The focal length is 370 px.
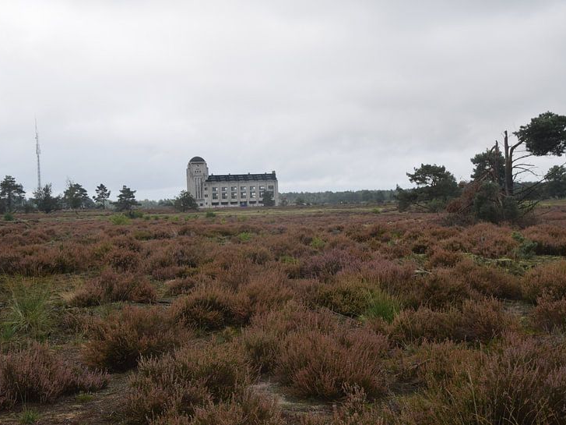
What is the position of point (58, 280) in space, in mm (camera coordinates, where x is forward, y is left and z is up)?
(8821, 5330, -1613)

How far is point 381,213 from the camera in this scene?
43.7 meters

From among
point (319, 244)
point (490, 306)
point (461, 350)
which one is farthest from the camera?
point (319, 244)

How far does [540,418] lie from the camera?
222cm

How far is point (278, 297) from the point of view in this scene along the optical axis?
19.9ft

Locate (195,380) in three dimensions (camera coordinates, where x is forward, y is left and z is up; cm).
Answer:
(309, 72, -140)

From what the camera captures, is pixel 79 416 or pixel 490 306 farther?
pixel 490 306

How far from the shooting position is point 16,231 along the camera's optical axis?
65.3ft

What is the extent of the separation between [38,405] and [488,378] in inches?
143

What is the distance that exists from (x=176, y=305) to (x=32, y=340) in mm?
1880

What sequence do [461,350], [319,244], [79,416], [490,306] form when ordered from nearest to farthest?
[79,416], [461,350], [490,306], [319,244]

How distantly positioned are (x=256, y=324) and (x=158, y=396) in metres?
2.11

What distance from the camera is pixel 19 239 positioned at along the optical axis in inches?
575

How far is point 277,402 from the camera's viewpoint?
2.91 m

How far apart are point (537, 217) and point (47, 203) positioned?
241 ft

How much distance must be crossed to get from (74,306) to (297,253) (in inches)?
258

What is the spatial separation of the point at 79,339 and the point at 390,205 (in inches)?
2829

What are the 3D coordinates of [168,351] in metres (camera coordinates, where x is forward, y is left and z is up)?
(4.06, 1.25, -1.52)

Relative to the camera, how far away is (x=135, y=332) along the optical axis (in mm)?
4266

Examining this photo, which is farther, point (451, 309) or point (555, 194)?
point (555, 194)

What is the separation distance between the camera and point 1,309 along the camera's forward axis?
6.30m

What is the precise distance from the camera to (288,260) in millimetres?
10477

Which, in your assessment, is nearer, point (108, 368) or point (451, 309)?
point (108, 368)
